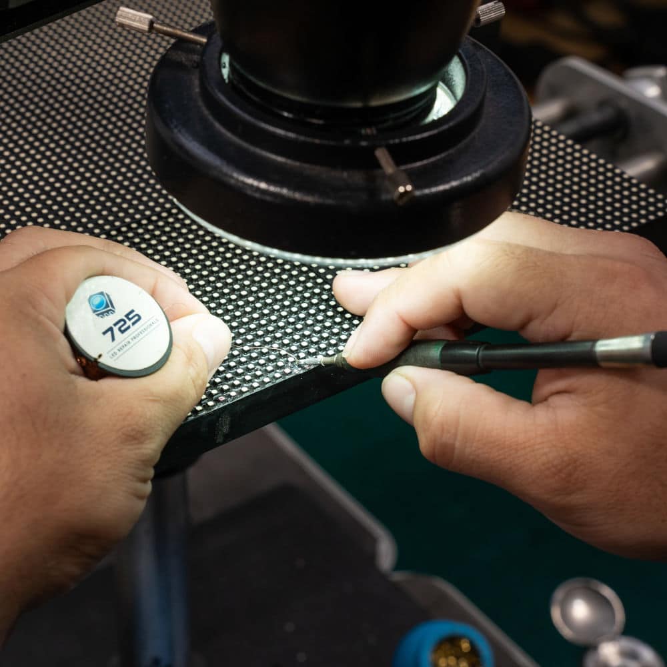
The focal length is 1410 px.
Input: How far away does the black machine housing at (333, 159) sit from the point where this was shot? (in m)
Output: It's about 0.336 metres away.
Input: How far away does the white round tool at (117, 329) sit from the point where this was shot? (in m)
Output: It's about 0.392 metres away.
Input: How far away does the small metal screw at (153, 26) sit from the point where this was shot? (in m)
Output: It's about 0.375 metres away.
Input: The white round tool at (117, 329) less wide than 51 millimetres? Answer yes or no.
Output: yes
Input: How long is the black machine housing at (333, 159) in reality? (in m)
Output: About 0.091 metres.
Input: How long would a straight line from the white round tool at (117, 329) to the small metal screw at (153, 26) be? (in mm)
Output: The distance is about 83 millimetres.
